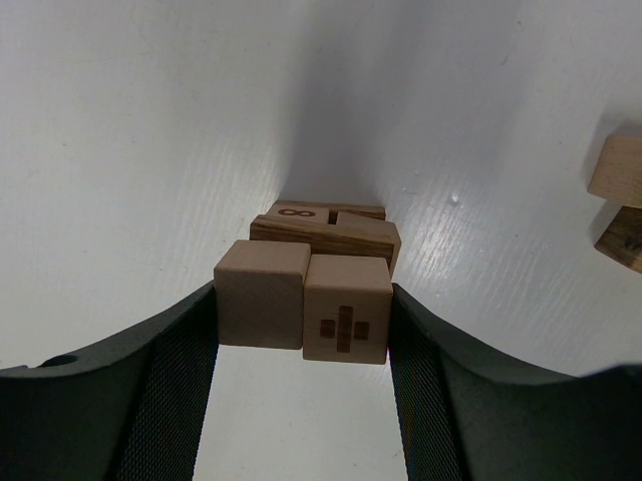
What's the sideways correction so the jaws line up with the cross? Measure in inches. Number only. Count right as positive. Answer: 0.6
Is the plain cube leftward or rightward of the gripper? Answer: left
